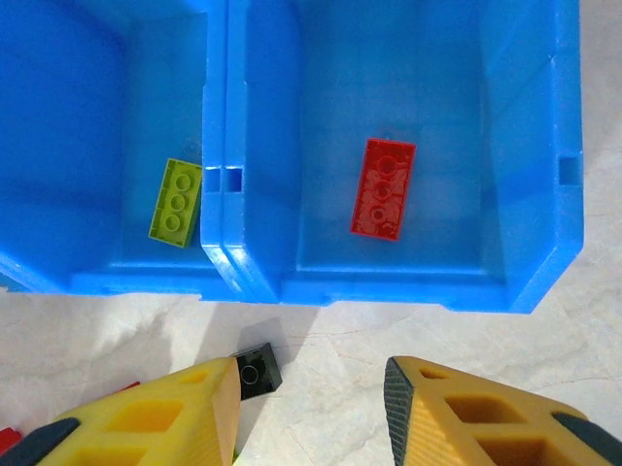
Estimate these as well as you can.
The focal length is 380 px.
What depth does the camera see the surface at [407, 172] at? Reply in plain English.

Close to 25.1 centimetres.

Please give distance of the red lego @ [383, 188] from the surface at [328, 156]. Reply in plain English.

approx 5.3 centimetres

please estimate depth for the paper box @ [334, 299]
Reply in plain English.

I don't see any paper box in this image.

Tell me how far into the scene the surface at [263, 100] sits, measured from the camera. Reply in plain English.

Around 20.3 centimetres.

